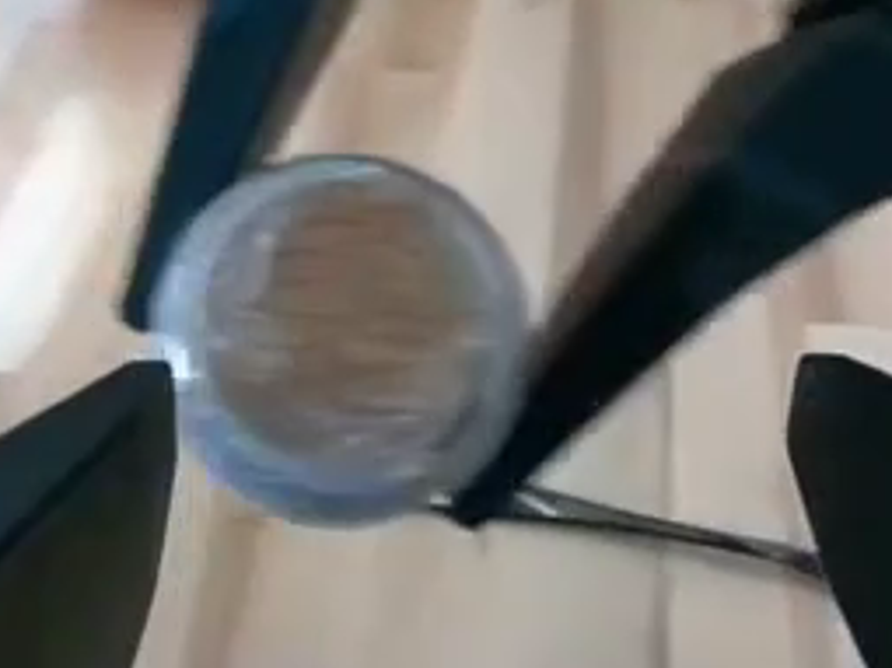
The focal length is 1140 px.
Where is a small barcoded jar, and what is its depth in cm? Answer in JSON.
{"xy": [341, 288], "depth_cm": 11.6}
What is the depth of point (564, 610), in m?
0.317
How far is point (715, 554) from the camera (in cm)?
32.4
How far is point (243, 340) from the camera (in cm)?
11.3
